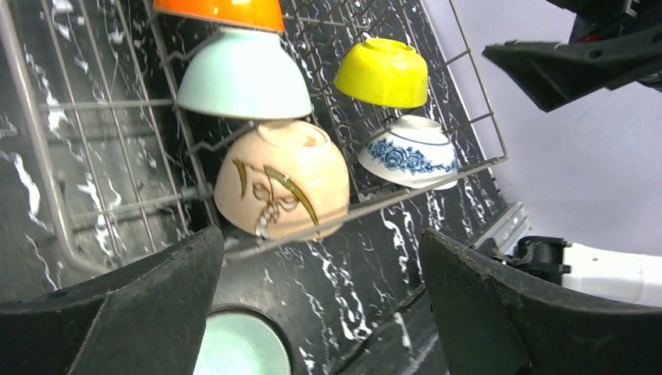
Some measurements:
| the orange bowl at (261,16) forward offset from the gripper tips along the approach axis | 21.8 cm |
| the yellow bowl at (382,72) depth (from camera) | 34.8 cm |
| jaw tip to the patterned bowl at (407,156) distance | 22.3 cm |
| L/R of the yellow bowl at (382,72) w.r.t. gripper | right |
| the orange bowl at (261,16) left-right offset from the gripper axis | 5.3 cm left |
